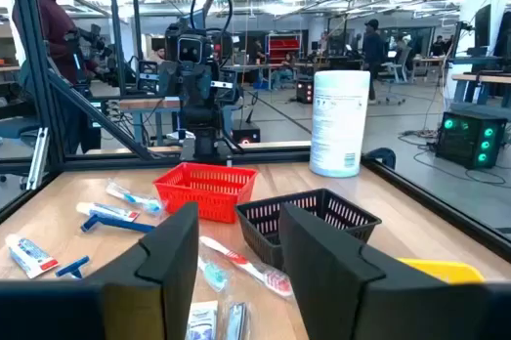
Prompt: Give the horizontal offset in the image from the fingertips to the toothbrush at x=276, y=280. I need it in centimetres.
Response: Right 6.1 cm

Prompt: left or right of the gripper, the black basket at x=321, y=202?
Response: Right

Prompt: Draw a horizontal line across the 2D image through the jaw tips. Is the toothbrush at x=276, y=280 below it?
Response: Yes

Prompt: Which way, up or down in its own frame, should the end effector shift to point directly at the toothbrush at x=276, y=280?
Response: Down

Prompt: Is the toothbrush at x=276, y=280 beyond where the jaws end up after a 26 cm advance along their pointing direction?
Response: No

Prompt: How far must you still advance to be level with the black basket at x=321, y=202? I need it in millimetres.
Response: 329 mm

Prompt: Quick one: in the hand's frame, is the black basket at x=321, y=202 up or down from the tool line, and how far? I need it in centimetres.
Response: Down 16.7 cm

